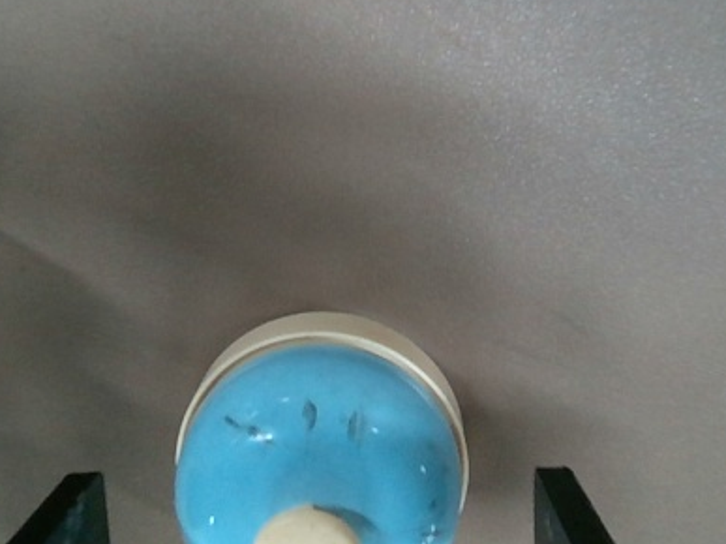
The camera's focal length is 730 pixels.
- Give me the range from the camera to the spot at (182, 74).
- 152 millimetres
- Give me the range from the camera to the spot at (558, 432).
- 169 millimetres
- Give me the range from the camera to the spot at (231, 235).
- 160 millimetres
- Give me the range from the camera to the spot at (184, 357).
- 167 millimetres
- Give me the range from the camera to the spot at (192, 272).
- 162 millimetres
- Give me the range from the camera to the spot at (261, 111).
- 153 millimetres
